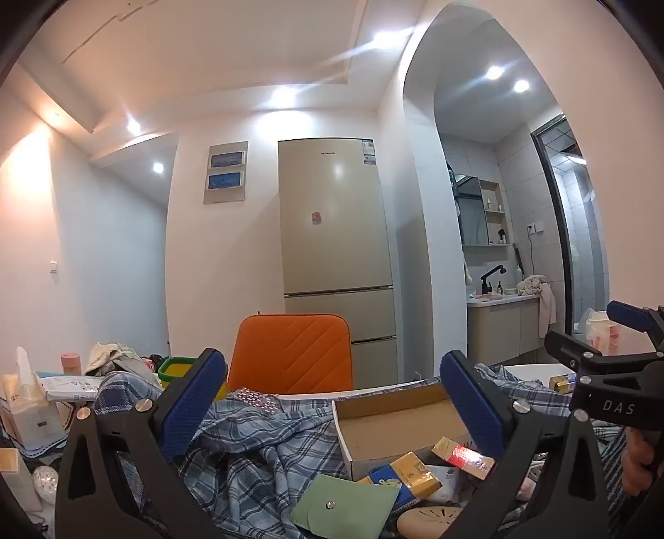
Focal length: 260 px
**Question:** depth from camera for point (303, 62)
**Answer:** About 128.4 cm.

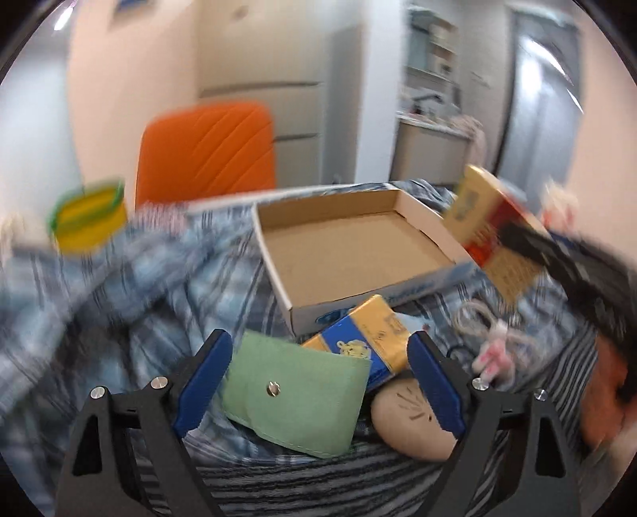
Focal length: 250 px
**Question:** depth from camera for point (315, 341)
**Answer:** About 16.7 cm.

